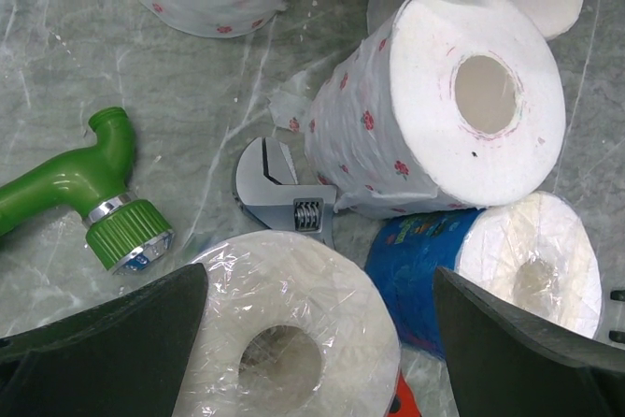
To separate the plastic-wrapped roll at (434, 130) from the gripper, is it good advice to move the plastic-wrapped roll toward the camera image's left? no
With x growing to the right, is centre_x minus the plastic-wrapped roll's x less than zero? yes
